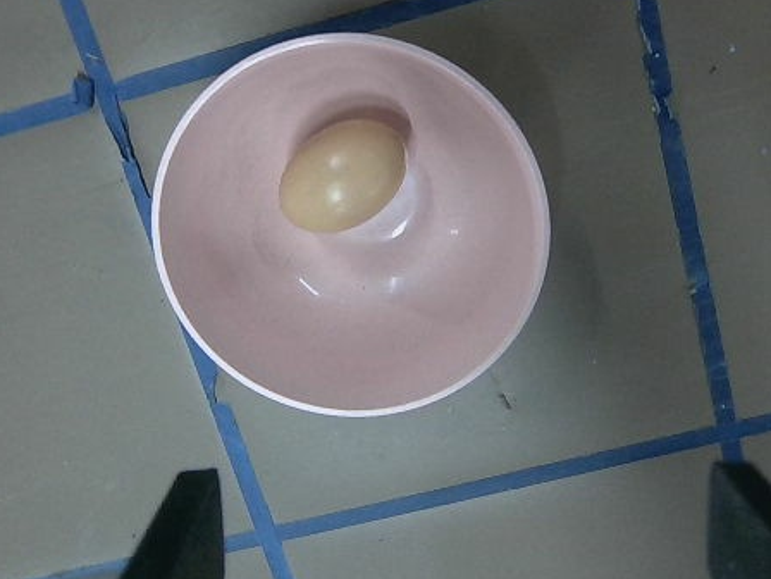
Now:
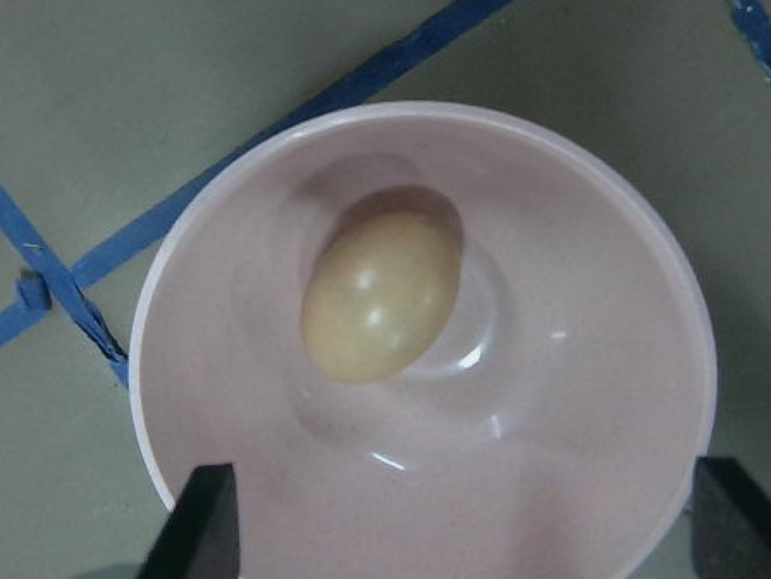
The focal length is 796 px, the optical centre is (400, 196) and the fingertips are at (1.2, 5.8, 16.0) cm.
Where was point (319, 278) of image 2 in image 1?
[306, 150]
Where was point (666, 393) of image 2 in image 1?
[511, 293]
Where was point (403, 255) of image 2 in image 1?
[369, 153]
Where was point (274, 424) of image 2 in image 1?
[235, 240]
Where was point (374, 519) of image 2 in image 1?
[286, 321]
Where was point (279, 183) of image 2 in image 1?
[295, 71]
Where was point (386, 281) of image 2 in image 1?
[352, 167]
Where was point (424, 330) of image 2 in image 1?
[365, 209]
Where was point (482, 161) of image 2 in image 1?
[440, 100]
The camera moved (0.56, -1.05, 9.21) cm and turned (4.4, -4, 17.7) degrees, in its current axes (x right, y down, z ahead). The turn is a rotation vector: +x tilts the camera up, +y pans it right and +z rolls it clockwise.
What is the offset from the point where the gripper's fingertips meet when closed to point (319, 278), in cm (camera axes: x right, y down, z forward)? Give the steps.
Match in image 1: (306, 150)
Lens distortion: small
Corrected for the turn = (306, 150) rotated by (-4.4, 4, -17.7) degrees = (361, 232)
Disparity in y = 232 - 278 = -46 px
Pixels from centre = 232 - 196 = 36 px
Depth = (focal length * move down - pixels from centre * move ahead) / disparity = (796 * (-1.05) - 36 * 9.21) / (-46) = (-835.8 - 331.56) / (-46) = -1167.36 / (-46) = 25.4 cm
Right of the camera = (x - centre x) * depth / focal length = (319 - 400) * 25.4 / 796 = -2.6 cm
Down from the camera = (y - centre y) * depth / focal length = (278 - 196) * 25.4 / 796 = 2.6 cm
Offset = (right, down, depth) - fingertips = (-2.6, 2.6, 25.4) - (1.2, 5.8, 16.0) = (-3.8, -3.2, 9.4) cm
If I closed now, would that point be between the fingertips? no
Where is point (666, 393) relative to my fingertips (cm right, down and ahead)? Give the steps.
Match in image 1: (511, 293)
Lens distortion: small
Corrected for the turn = (511, 293) rotated by (-4.4, 4, -17.7) degrees = (603, 308)
Disparity in y = 308 - 393 = -85 px
Pixels from centre = 308 - 196 = 112 px
Depth = (focal length * move down - pixels from centre * move ahead) / disparity = (796 * (-1.05) - 112 * 9.21) / (-85) = (-835.8 - 1031.52) / (-85) = -1867.32 / (-85) = 22.0 cm
Right of the camera = (x - centre x) * depth / focal length = (666 - 400) * 22.0 / 796 = 7.4 cm
Down from the camera = (y - centre y) * depth / focal length = (393 - 196) * 22.0 / 796 = 5.4 cm
Offset = (right, down, depth) - fingertips = (7.4, 5.4, 22.0) - (1.2, 5.8, 16.0) = (6.2, -0.4, 6.0) cm
If I closed now, would that point be between the fingertips? no
